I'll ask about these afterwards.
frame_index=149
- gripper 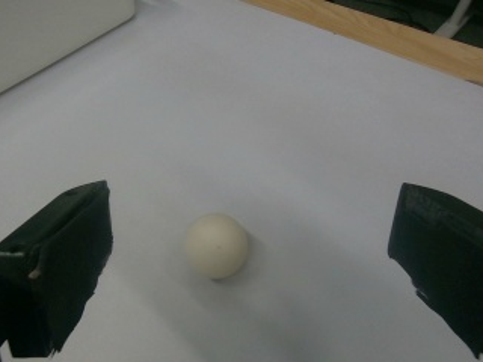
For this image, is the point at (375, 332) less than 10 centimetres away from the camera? no
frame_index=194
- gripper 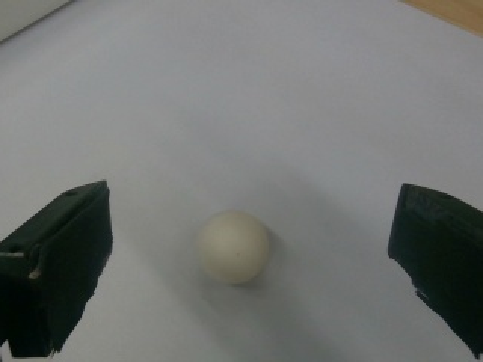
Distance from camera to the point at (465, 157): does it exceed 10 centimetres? yes
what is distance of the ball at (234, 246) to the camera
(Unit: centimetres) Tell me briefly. The depth is 16.7 centimetres.
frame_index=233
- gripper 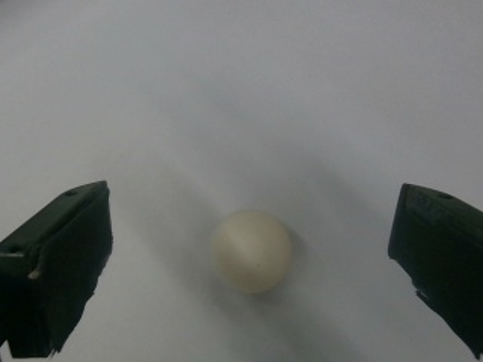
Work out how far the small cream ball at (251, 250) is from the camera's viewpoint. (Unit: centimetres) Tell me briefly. Approximately 14.6 centimetres.
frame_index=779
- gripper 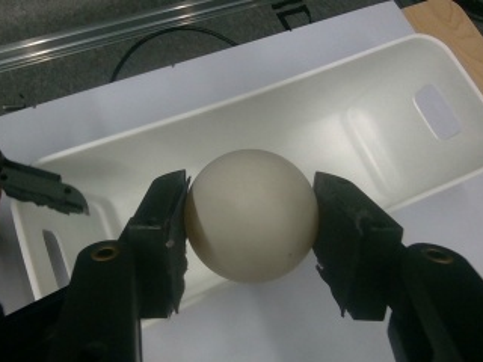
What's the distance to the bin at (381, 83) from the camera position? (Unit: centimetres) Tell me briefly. Its depth is about 26.7 centimetres.
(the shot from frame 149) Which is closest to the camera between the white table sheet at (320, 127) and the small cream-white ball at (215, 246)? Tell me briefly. The small cream-white ball is nearer.
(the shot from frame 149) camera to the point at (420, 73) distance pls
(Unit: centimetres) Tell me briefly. Its depth is about 33.8 centimetres.
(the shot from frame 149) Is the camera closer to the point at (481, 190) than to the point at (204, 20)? yes
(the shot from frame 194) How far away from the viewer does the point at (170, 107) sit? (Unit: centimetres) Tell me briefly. I'd say 25.4 centimetres.
